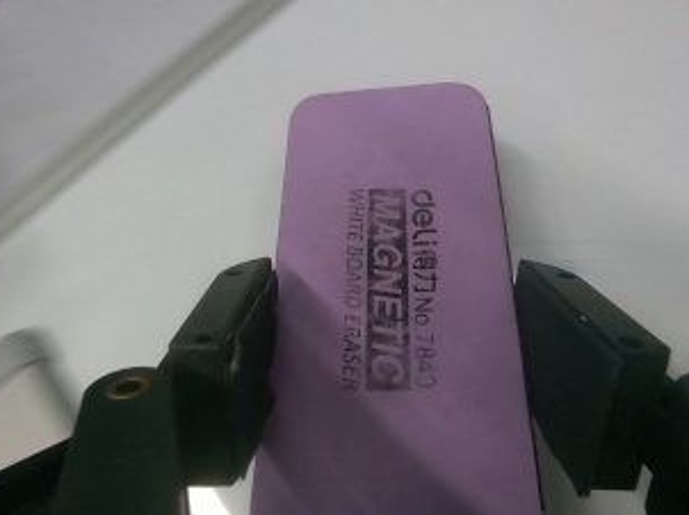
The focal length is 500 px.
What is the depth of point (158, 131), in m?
0.191
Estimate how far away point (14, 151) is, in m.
0.218
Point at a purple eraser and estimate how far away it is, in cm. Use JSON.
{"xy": [395, 461], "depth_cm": 7.7}
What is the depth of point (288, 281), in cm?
9.3
